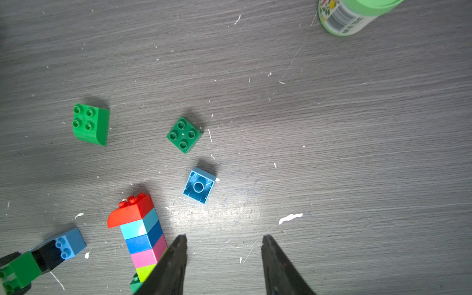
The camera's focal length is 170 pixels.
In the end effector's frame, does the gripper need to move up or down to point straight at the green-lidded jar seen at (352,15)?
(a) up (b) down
(a)
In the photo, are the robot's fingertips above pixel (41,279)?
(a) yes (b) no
(a)
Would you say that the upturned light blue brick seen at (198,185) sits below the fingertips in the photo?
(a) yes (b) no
(b)
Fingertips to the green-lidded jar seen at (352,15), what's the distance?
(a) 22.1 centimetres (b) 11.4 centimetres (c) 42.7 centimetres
(a)
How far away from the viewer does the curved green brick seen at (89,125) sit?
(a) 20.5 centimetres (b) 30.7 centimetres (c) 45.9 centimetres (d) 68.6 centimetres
(a)
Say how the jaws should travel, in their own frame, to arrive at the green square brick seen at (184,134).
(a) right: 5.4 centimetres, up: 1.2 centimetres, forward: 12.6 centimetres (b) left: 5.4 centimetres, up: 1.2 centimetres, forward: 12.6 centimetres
(b)
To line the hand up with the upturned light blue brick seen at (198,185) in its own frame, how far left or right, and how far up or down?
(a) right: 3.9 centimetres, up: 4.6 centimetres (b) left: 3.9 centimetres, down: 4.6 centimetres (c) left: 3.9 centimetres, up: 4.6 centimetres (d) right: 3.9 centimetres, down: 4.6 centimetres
(b)
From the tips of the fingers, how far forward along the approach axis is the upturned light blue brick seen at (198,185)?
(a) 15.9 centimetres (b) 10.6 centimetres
(b)
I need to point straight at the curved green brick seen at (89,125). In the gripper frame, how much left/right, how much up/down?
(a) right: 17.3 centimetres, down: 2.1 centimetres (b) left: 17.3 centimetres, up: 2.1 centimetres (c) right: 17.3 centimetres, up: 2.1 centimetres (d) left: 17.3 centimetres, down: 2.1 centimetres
(b)
